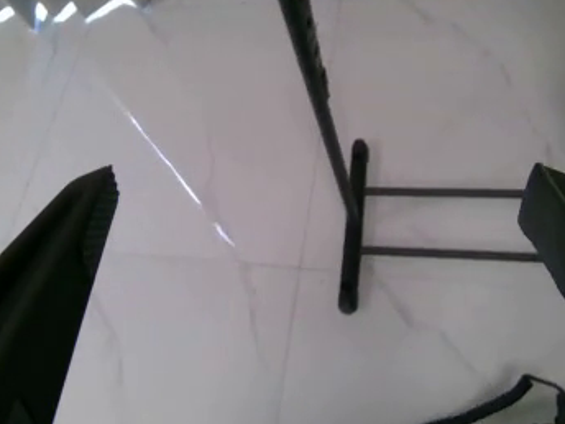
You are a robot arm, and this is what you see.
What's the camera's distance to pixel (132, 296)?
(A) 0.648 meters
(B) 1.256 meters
(B)
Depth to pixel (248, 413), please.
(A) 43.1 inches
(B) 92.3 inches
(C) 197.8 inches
(A)
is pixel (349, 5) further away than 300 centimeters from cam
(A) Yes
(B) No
(B)
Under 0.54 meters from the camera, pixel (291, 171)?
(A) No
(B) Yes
(A)
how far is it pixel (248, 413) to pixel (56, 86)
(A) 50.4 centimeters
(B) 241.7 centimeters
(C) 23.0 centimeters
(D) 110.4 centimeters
(D)
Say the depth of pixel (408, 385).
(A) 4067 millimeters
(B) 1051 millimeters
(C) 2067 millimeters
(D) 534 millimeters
(B)
